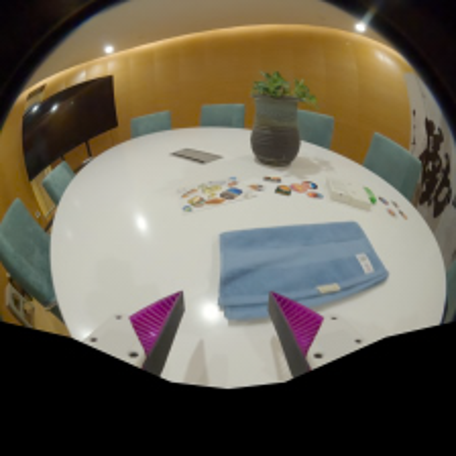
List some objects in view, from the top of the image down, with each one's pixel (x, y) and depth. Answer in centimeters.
- teal chair: [229, 115], 154.8 cm
- teal chair: [159, 121], 164.1 cm
- teal chair: [314, 127], 122.7 cm
- green potted plant: [275, 133], 55.5 cm
- round colorful sticker: [300, 188], 52.5 cm
- white box: [340, 190], 46.5 cm
- round colorful sticker: [283, 190], 51.4 cm
- round colorful sticker: [196, 202], 48.1 cm
- blue towel: [314, 265], 28.3 cm

